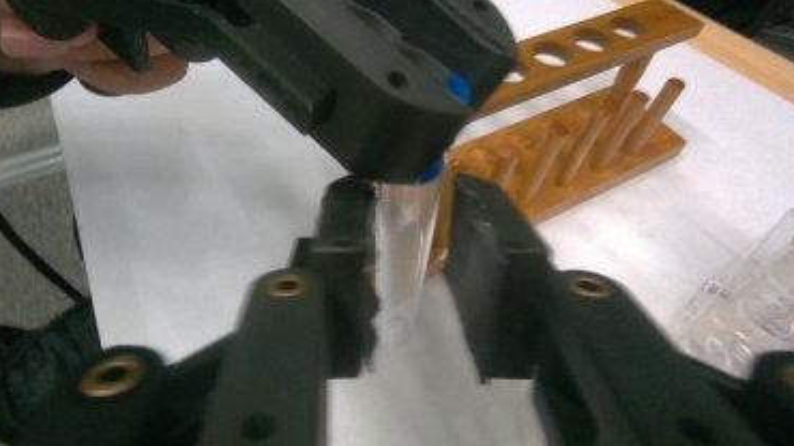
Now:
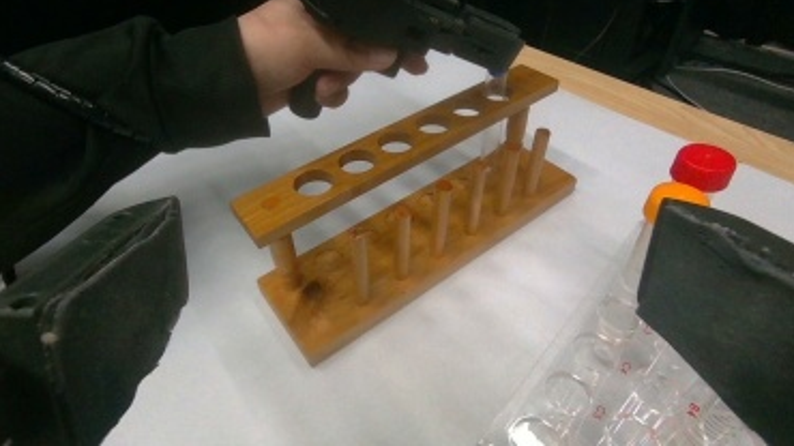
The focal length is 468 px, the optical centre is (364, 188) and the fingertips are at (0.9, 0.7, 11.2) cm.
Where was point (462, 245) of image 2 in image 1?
[551, 197]
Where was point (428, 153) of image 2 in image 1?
[541, 88]
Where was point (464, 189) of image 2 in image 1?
[572, 137]
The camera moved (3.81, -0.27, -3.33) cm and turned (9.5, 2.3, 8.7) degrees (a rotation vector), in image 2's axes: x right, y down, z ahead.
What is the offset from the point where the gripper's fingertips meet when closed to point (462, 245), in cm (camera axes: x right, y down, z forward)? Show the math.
Match in image 1: (551, 197)
Lens distortion: small
With the camera's turn undone = (551, 197) rotated by (-9.5, -2.3, -8.7) degrees = (537, 247)
Shift in x = 537 − 462 = 75 px
Pixels from centre = 537 − 364 = 173 px
Depth = (focal length × move right − pixels from centre × move ahead) ÷ shift = (468 × 3.81 − 173 × (-3.33)) ÷ 75 = (1783.08 − (-576.09)) ÷ 75 = 2359.17 ÷ 75 = 31.5 cm
Right of the camera = (x − centre x) × depth ÷ focal length = (462 − 364) × 31.5 ÷ 468 = 6.6 cm
Down from the camera = (y − centre y) × depth ÷ focal length = (245 − 188) × 31.5 ÷ 468 = 3.8 cm
From the fingertips = (right, down, depth) − fingertips = (6.6, 3.8, 31.5) − (0.9, 0.7, 11.2) = (5.7, 3.1, 20.3) cm
Would closing now pinch that exact spot? no
